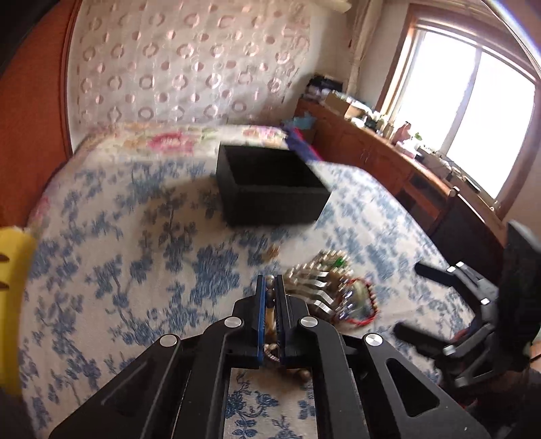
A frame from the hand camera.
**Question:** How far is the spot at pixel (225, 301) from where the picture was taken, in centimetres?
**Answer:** approximately 18.1 centimetres

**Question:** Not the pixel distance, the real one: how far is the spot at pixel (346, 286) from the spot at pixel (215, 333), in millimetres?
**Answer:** approximately 166 millimetres

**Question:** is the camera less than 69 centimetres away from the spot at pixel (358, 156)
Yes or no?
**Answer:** no

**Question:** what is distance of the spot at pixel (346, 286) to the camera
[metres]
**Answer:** approximately 0.203 metres

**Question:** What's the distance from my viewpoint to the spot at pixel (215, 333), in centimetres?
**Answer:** approximately 7.4 centimetres

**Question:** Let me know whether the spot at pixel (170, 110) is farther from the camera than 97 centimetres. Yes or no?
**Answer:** yes

